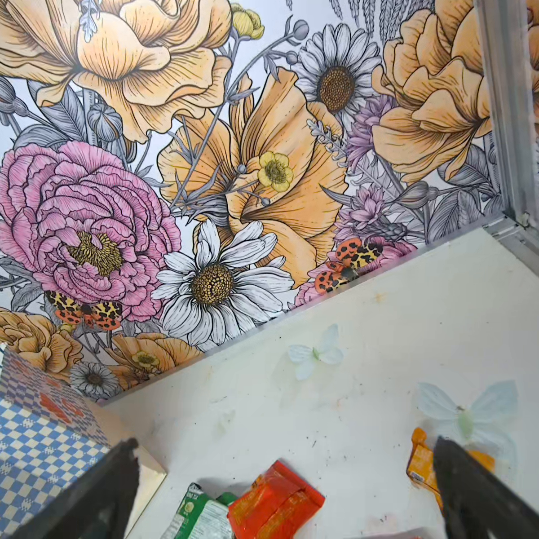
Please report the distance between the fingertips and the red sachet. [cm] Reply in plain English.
The red sachet is 31.0cm away.
